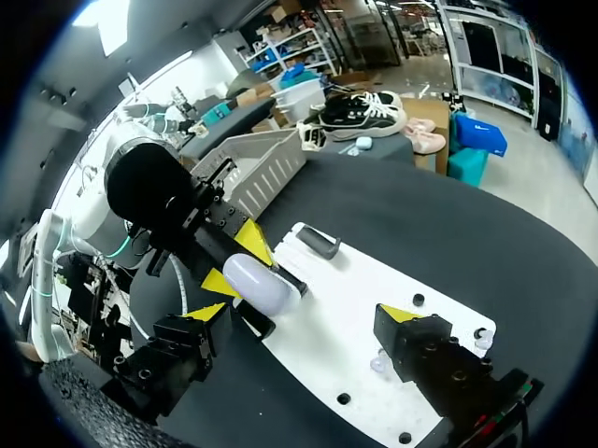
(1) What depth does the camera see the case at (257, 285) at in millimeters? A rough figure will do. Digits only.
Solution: 108
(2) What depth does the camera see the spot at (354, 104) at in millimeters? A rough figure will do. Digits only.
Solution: 545
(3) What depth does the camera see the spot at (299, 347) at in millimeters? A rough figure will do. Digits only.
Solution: 190
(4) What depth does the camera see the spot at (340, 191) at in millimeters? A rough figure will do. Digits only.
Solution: 312
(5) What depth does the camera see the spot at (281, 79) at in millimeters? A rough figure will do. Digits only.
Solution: 1990
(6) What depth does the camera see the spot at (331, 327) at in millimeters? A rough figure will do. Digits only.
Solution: 191
